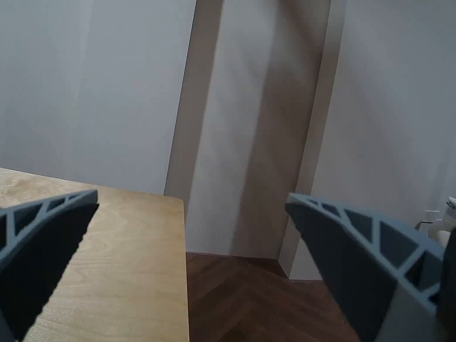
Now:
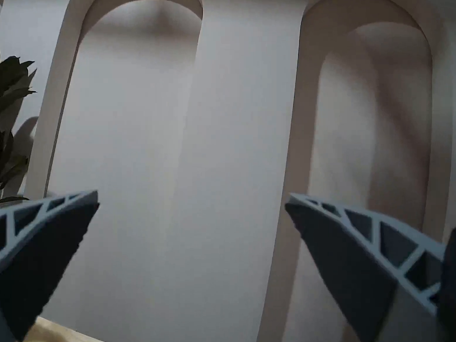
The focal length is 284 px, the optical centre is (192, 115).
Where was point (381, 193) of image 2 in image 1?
[276, 86]
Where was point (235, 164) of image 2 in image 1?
[140, 52]
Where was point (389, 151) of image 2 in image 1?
[284, 49]
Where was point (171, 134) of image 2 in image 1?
[80, 26]
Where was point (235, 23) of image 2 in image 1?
out of view
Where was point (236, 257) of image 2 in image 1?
[141, 136]
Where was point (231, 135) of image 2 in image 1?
[137, 24]
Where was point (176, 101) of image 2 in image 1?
out of view
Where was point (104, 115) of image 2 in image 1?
[11, 8]
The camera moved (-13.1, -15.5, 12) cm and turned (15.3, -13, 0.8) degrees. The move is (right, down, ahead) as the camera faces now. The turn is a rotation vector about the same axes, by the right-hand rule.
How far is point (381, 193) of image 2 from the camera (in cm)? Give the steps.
In image 1: (276, 86)
Lens distortion: too large to triangulate
Estimated depth: about 134.9 cm
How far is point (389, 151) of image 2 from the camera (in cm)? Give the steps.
In image 1: (284, 49)
Lens distortion: too large to triangulate
Estimated depth: about 137.8 cm
